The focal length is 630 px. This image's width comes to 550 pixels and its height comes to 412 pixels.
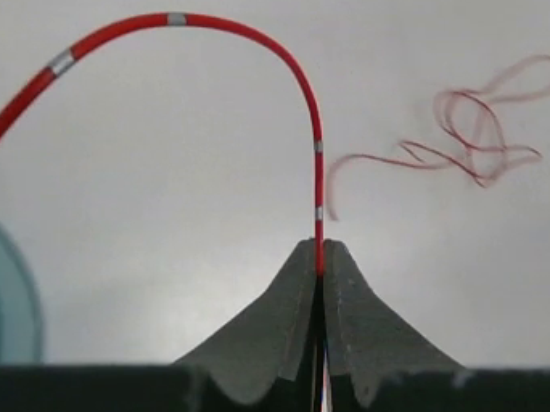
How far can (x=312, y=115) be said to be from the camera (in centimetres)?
41.1

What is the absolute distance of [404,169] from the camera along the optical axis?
0.43 metres

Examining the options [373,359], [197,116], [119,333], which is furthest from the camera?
[197,116]

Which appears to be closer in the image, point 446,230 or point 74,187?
point 74,187

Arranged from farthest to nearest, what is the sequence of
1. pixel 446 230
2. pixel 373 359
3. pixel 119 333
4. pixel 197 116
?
pixel 446 230
pixel 197 116
pixel 119 333
pixel 373 359

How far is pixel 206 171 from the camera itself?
15.40 inches

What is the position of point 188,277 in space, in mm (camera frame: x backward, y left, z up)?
(-377, 50, -42)

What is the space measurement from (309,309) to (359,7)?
382 millimetres

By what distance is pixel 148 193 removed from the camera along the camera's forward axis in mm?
379

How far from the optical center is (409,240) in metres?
0.42

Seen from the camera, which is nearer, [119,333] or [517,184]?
[119,333]

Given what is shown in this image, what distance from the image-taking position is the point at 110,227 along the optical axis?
1.213 ft

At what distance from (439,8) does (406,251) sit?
18.9 centimetres

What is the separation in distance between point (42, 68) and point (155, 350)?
0.576ft

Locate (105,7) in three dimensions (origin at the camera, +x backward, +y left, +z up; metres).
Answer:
(-0.394, 0.105, 0.123)

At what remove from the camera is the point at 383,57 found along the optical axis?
44.1cm

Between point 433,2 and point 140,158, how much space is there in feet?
0.81

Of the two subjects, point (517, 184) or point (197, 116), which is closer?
point (197, 116)

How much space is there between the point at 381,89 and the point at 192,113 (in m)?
0.14

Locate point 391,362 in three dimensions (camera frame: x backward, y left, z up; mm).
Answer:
(-78, -14, -19)

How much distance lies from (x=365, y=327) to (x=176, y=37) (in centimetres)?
34.4

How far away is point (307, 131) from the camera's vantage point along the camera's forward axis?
1.359 feet

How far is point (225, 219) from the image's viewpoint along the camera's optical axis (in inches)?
15.32
